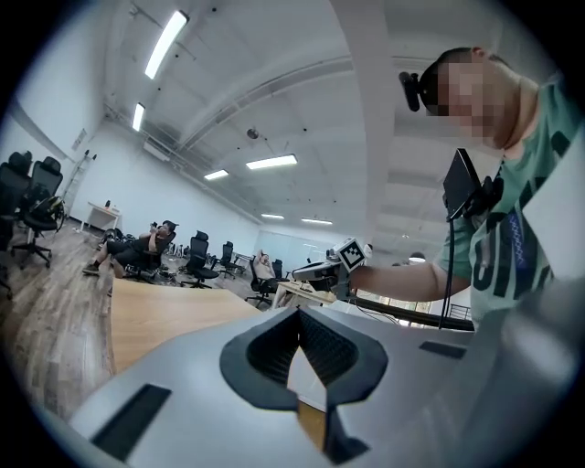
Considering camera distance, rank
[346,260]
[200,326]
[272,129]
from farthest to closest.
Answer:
[272,129] → [200,326] → [346,260]

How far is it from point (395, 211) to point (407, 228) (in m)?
1.161

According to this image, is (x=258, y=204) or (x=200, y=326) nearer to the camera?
(x=200, y=326)

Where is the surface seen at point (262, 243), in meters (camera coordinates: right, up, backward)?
(-1.589, -0.312, -6.736)

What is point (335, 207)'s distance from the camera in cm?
521.4

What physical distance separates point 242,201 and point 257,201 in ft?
2.654

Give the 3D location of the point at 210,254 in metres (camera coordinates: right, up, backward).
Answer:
(-3.494, -0.716, -5.198)

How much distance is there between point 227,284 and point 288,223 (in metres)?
4.073

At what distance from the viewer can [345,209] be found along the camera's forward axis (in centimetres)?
514.3

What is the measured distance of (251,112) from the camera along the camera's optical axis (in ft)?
7.108

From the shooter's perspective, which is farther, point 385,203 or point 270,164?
point 385,203

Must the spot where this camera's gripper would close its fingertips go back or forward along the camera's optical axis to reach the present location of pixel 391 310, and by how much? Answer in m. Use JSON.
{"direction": "forward", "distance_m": 0.711}

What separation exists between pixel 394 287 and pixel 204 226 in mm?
6048

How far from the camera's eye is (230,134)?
2.823m

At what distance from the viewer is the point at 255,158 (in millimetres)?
3636

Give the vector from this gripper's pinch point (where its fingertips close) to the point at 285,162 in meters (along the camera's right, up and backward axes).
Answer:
(-0.176, 1.437, -2.237)

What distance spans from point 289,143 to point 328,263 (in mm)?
3398

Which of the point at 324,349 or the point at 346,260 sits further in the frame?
the point at 346,260

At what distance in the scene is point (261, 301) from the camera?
295.3 centimetres

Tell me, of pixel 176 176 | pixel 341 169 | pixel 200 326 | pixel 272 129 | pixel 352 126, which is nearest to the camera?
pixel 200 326

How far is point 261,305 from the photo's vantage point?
292.7cm

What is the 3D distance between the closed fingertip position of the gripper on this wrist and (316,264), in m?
0.275

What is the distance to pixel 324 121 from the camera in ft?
6.888

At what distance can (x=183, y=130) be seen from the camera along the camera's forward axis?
8.110 ft

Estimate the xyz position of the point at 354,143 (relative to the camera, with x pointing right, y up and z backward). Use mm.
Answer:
(1213, 1915, -2379)

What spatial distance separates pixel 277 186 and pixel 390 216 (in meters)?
4.215

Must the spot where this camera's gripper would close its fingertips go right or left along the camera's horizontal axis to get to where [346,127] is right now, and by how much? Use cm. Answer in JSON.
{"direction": "right", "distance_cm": 96.2}
